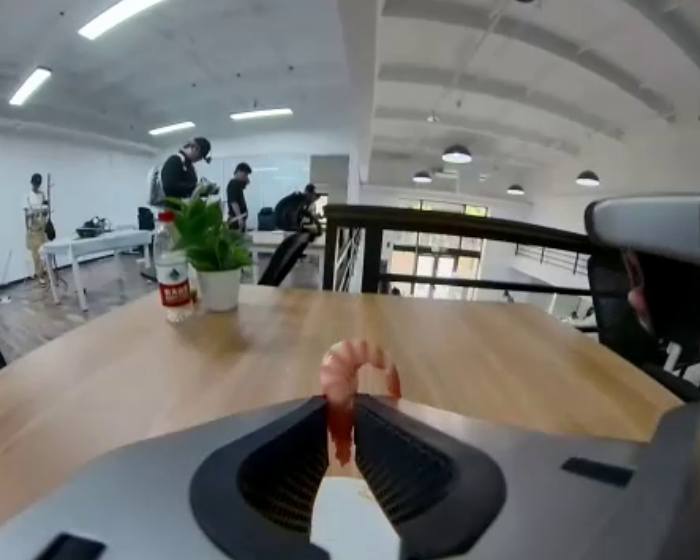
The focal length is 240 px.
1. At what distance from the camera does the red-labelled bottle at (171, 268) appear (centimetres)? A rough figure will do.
About 38 cm.
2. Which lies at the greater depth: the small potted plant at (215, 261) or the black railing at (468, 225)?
That's the black railing.
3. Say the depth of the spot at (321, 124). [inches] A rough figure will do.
Close to 189 in.
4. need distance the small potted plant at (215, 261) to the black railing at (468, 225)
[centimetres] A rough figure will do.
Close to 76 cm.
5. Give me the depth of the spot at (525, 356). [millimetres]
It's about 381 mm away.
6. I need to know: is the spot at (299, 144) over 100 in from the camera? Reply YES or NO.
YES
